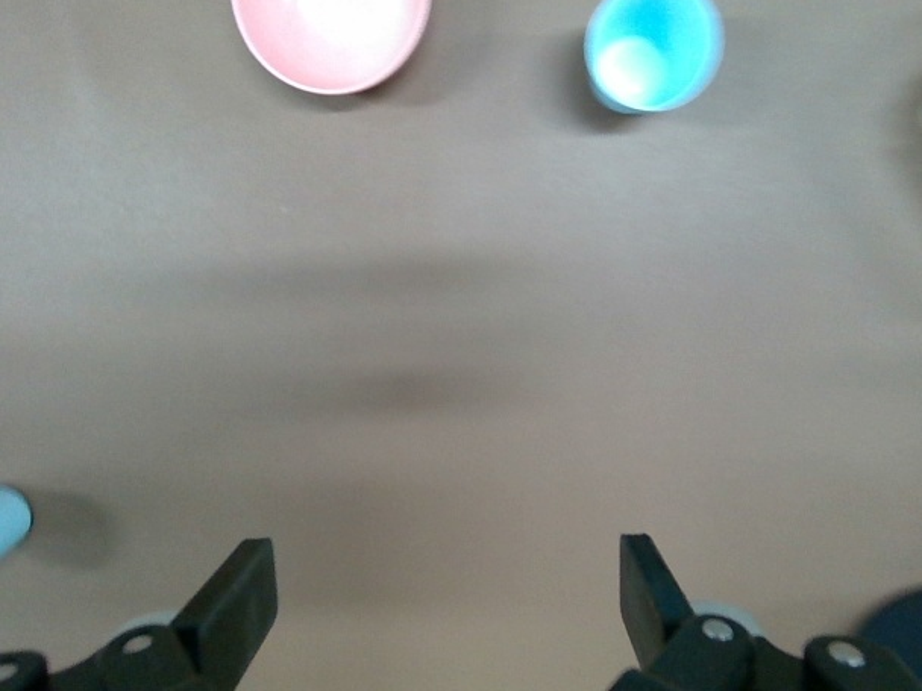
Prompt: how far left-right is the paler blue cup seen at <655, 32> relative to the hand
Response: right by 5.2 in

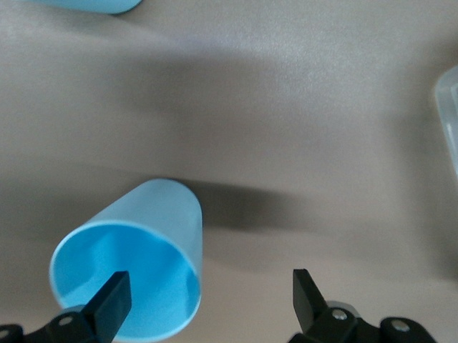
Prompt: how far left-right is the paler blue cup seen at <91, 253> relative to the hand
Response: left by 3.0 in

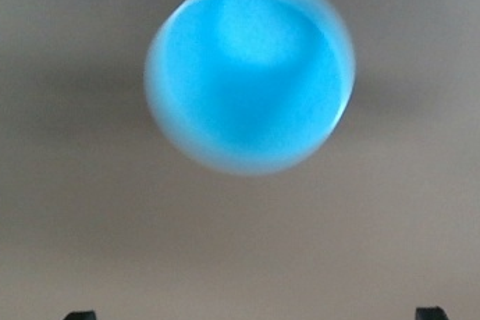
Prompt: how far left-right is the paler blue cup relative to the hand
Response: left by 0.4 in

